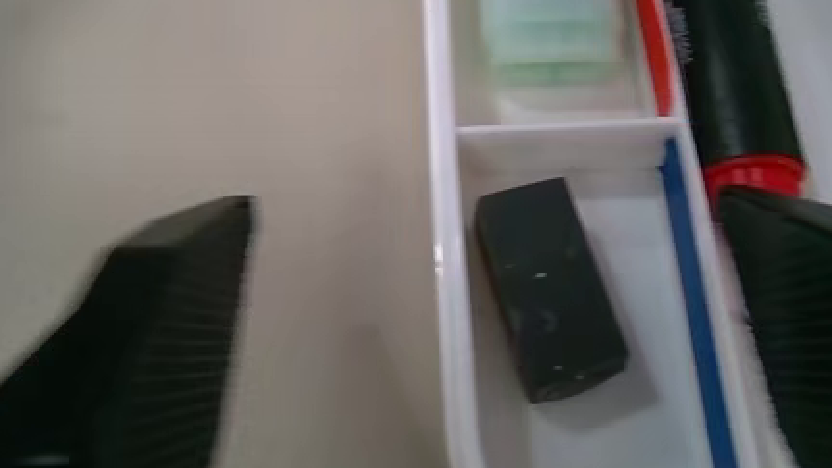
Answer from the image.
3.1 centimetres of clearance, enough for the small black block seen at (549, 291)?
Yes

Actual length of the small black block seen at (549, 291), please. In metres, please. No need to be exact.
My estimate is 0.03 metres.

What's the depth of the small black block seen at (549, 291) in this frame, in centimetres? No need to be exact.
12 centimetres or so.

